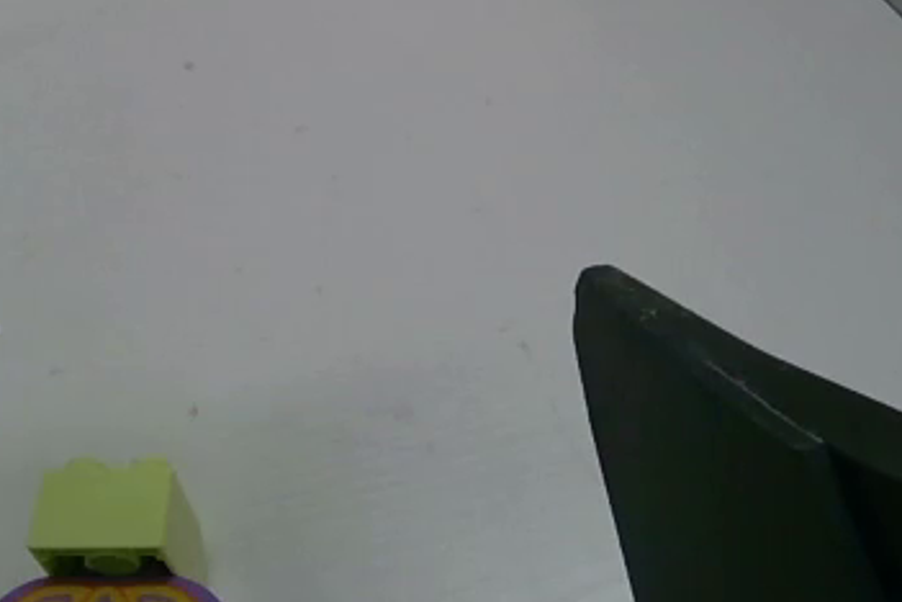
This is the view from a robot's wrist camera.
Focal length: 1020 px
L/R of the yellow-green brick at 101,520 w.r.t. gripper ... left
